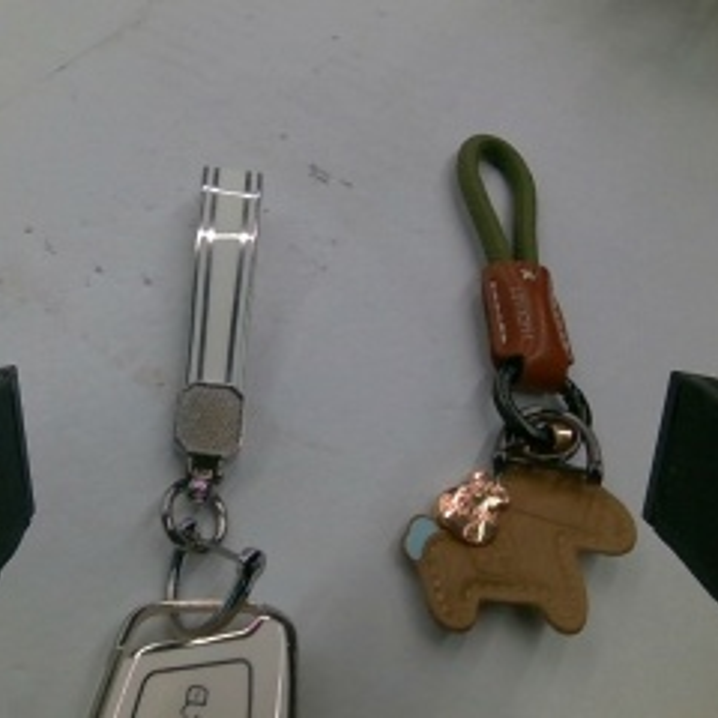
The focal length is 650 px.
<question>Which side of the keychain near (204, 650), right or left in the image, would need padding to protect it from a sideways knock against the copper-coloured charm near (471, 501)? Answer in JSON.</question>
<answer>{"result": "right"}</answer>
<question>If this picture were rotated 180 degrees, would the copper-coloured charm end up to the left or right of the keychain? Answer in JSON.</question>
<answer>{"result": "left"}</answer>
